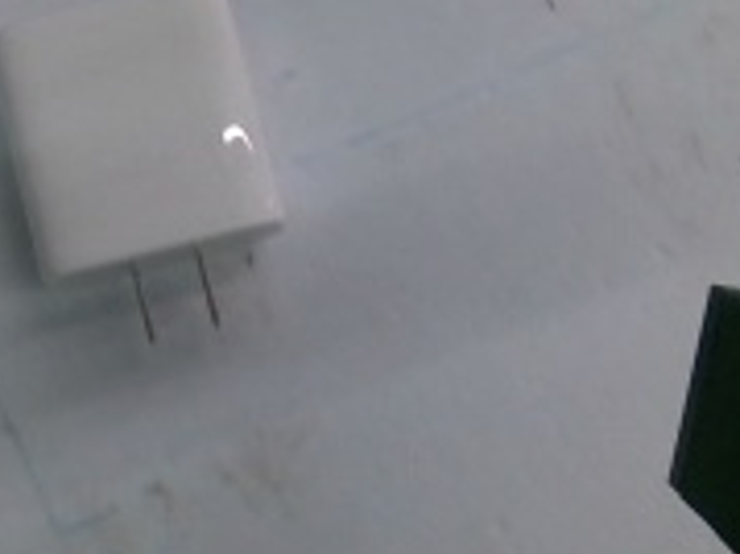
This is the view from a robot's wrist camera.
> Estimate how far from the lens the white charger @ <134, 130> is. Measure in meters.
0.160 m
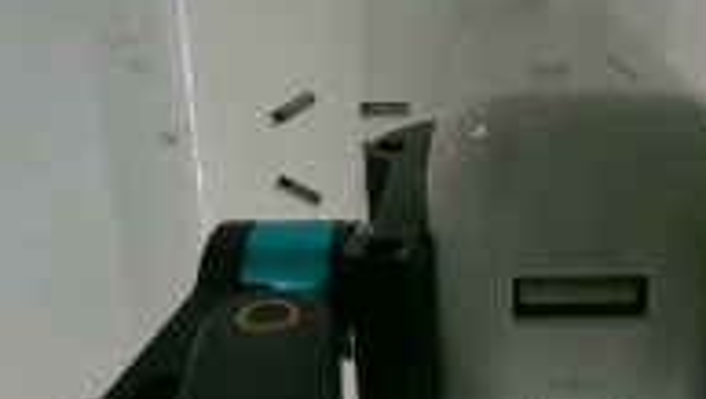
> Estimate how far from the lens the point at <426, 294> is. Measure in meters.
0.085 m
